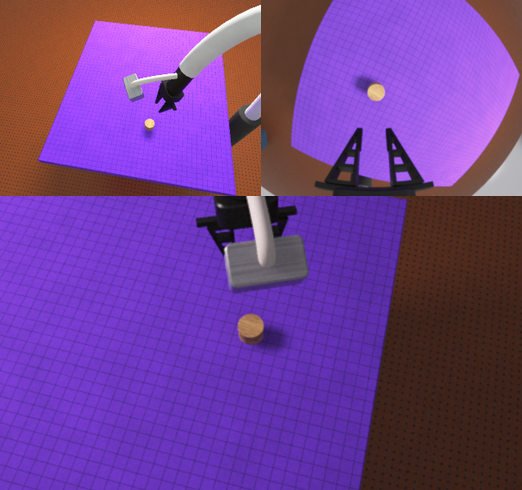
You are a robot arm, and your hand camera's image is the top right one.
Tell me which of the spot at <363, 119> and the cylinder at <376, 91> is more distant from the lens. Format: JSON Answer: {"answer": "spot at <363, 119>"}
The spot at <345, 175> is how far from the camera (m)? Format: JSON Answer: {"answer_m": 1.380}
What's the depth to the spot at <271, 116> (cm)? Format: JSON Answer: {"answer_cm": 98.5}
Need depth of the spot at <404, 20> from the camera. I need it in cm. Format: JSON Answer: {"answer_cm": 23.5}
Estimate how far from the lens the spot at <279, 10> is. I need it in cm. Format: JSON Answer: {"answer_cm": 66.3}
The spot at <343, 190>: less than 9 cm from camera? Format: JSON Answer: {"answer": true}
